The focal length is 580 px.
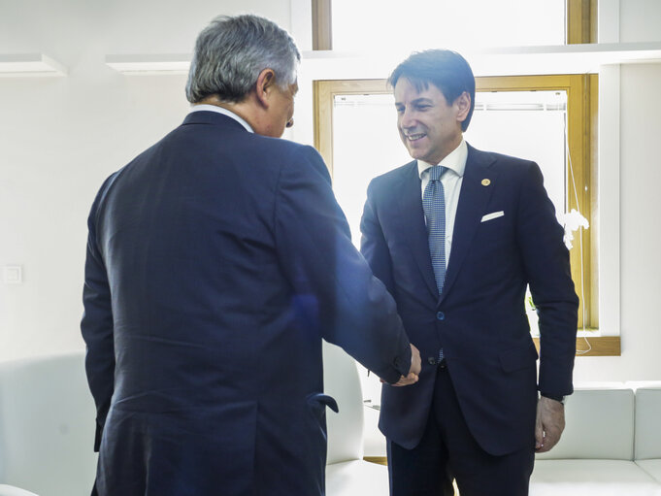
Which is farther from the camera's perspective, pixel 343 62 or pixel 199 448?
pixel 343 62

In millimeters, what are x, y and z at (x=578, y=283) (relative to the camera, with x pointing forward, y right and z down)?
(3215, 1361, 197)

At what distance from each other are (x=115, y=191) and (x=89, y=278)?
213mm

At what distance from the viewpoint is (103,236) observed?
3.37 ft

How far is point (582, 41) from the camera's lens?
310cm

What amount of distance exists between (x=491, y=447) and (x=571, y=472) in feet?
3.49

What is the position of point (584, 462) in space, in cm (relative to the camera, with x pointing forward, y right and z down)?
(222, 96, 81)

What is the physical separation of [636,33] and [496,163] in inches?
86.7

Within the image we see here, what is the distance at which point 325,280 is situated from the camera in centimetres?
93

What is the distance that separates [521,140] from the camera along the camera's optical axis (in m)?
3.19

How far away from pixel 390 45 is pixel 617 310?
6.03 feet

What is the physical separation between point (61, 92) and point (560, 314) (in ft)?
9.30

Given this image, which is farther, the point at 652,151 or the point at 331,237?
the point at 652,151

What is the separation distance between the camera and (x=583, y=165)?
319 cm

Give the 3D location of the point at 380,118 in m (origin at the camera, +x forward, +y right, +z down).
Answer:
(3.23, 0.28, -0.71)

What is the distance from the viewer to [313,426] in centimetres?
96

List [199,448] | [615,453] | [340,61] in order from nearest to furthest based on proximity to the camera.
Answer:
1. [199,448]
2. [615,453]
3. [340,61]

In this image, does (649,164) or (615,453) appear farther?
(649,164)

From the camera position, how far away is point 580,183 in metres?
3.20

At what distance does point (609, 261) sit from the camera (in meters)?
3.07

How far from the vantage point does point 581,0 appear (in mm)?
3095

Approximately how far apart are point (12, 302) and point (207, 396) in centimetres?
275

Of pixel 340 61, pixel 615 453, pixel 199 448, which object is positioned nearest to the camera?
pixel 199 448
